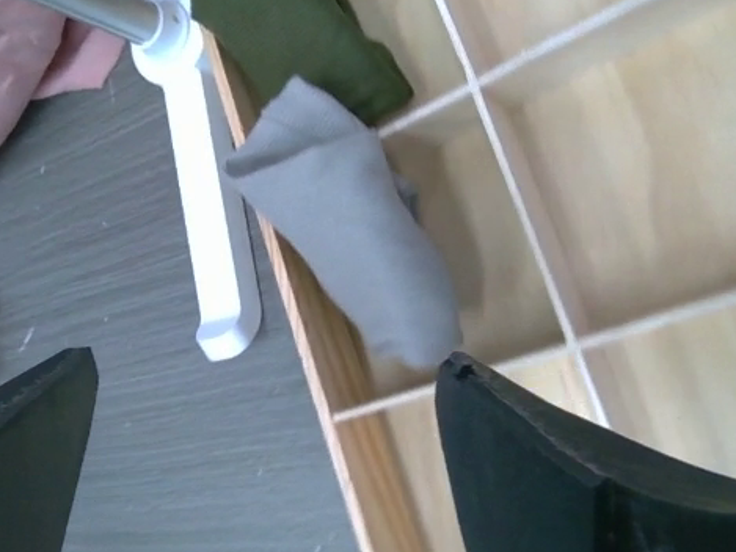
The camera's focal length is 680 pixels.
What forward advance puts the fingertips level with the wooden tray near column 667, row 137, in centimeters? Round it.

The wooden tray near column 667, row 137: 14 centimeters.

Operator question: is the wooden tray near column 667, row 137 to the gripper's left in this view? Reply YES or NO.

NO.

